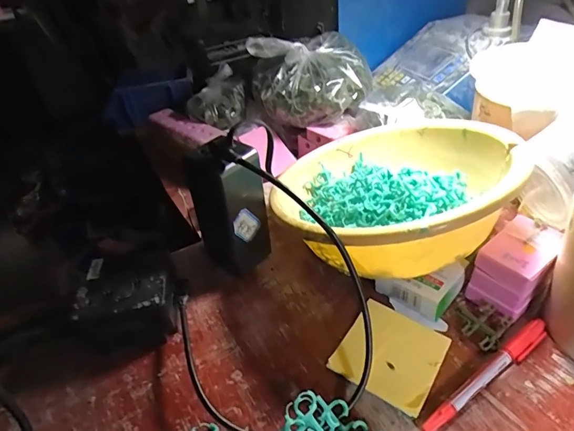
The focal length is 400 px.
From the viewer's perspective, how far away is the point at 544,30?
0.442 m

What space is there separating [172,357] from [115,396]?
50 mm

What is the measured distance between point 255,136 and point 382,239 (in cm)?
33.8

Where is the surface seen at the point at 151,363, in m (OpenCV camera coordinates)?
(-0.114, 0.125, 0.337)

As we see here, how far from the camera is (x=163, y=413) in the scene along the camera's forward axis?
30.3cm

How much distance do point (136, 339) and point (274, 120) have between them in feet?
1.145

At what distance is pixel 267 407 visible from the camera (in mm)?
302

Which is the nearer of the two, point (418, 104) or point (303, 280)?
point (303, 280)

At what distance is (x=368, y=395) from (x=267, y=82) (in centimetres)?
41.3

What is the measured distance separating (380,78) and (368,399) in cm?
49.2

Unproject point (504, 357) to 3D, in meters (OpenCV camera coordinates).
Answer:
(0.165, 0.108, 0.304)

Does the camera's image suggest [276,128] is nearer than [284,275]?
No

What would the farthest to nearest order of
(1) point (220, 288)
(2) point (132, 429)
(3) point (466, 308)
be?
(1) point (220, 288) → (3) point (466, 308) → (2) point (132, 429)

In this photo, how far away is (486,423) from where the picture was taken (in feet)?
0.914

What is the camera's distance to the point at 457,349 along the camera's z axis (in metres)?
0.323

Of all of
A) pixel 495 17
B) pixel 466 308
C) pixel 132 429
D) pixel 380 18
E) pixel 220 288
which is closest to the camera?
pixel 132 429

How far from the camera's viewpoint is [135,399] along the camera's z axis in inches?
12.36

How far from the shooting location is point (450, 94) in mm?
549

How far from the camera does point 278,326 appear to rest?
1.174ft

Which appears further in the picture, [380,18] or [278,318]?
[380,18]

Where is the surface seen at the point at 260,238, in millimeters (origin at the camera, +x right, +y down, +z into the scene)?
(-26, 23, 400)

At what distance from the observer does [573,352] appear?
30.9 centimetres

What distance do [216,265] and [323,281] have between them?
4.34 inches
